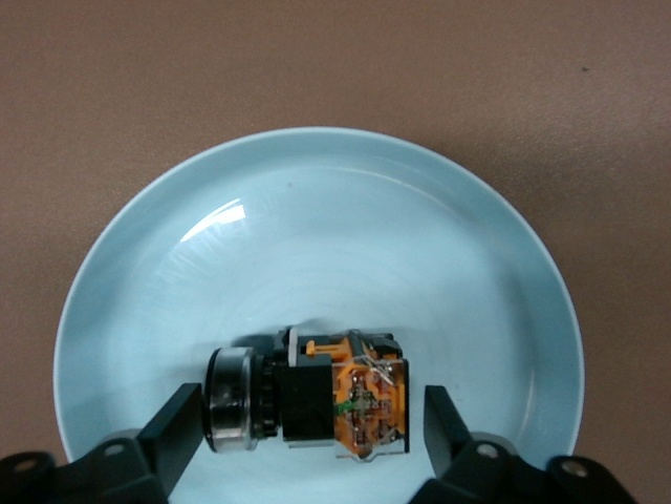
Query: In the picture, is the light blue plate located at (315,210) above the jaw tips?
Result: Yes.
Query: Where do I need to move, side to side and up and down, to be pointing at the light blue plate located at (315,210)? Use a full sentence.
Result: Move 2 mm right and 80 mm up to align with the light blue plate located at (315,210).
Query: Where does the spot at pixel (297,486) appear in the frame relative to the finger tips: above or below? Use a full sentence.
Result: In the frame, the spot at pixel (297,486) is below the finger tips.
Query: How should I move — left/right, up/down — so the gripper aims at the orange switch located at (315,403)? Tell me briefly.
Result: Jog 3 mm right and 18 mm up.
